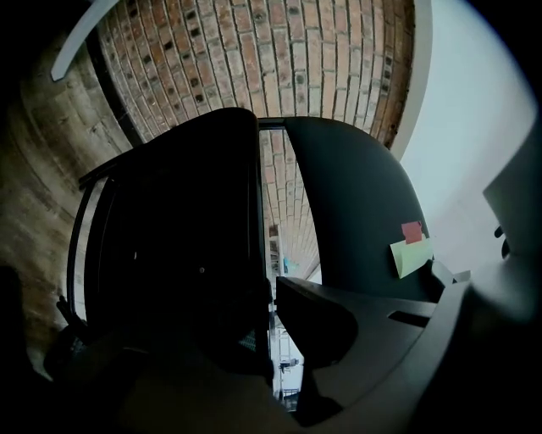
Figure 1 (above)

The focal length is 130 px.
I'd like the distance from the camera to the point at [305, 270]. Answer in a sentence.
I'd estimate 2716 mm.
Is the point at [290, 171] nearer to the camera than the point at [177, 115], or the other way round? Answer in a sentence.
That's the point at [177, 115].
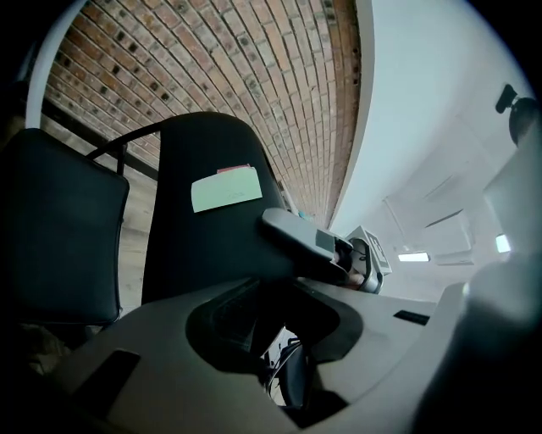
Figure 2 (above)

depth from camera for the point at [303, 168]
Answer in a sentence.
It's roughly 1078 mm from the lens.
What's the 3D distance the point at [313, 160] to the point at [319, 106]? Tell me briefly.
477 mm
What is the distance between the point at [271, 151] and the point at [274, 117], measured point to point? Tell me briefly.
roughly 243 mm
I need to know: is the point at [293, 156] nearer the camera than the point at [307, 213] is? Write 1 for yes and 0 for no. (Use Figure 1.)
1
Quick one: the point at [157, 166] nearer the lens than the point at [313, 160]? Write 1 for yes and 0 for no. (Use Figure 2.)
1
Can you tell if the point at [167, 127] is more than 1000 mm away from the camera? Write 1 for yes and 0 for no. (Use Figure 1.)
0
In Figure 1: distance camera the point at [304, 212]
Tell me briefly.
Around 1002 mm.
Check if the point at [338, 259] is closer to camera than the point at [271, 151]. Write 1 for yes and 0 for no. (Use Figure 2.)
1
